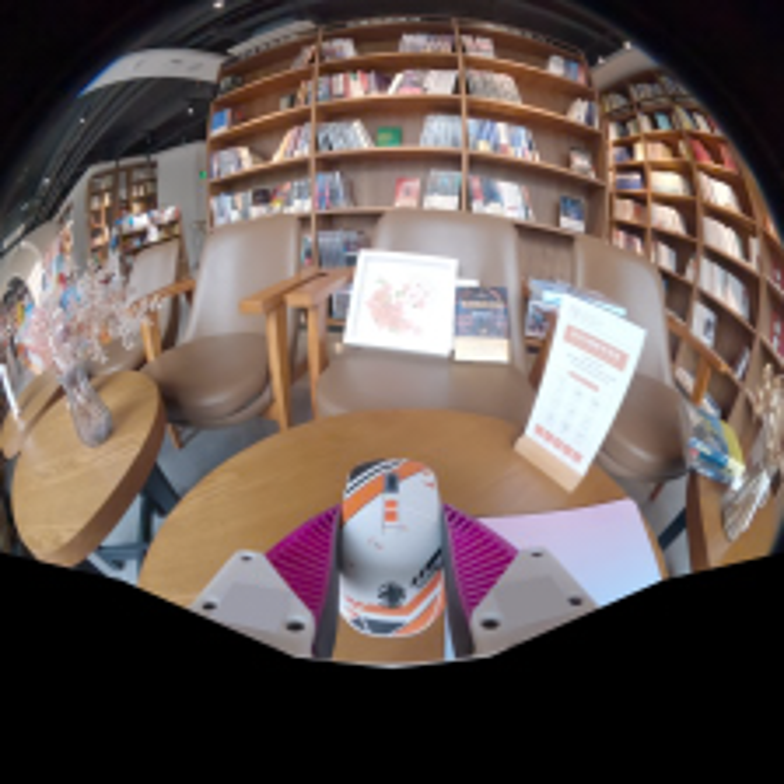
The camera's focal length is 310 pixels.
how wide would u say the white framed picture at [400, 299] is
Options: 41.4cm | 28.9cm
28.9cm
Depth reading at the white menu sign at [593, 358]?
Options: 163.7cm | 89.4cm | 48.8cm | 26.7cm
26.7cm
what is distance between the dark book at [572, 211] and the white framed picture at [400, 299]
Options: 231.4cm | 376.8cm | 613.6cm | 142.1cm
142.1cm
